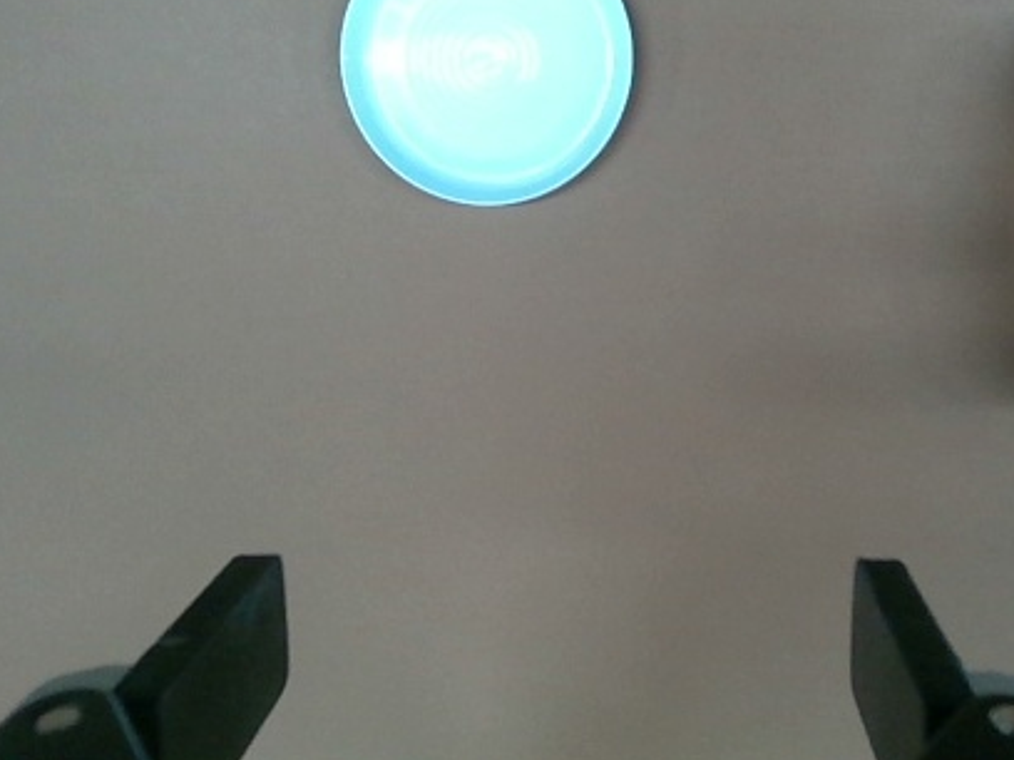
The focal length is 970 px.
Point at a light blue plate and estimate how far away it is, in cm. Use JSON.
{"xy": [485, 38], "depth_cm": 61.6}
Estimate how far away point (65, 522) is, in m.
0.68
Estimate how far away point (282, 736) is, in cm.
69.5
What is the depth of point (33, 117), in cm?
63.9
